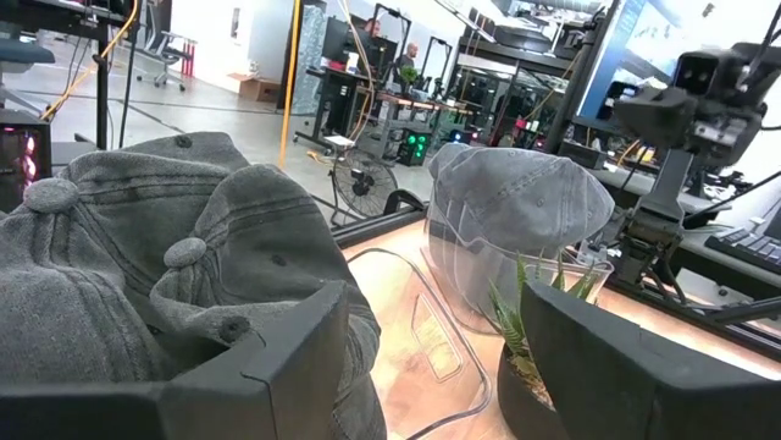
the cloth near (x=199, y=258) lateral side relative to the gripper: Left.
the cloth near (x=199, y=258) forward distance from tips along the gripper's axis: 5 cm.
